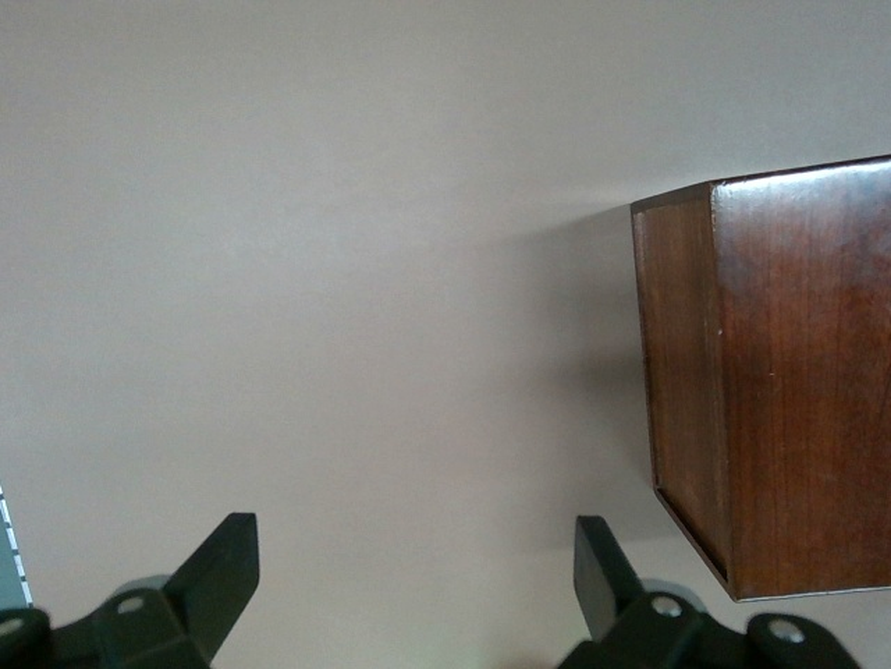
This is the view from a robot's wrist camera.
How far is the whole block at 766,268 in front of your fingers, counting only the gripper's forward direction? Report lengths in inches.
Roughly 10 inches ahead of the tips.
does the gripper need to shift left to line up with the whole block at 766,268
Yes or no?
no
